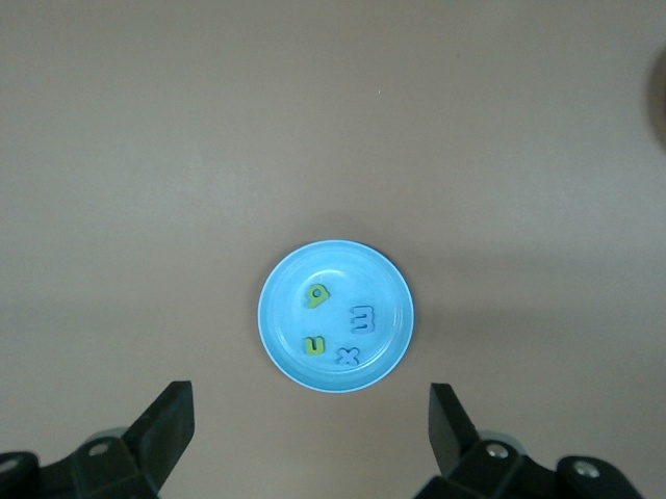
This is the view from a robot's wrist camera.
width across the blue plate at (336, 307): 20.0 centimetres
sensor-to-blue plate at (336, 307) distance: 53.7 centimetres
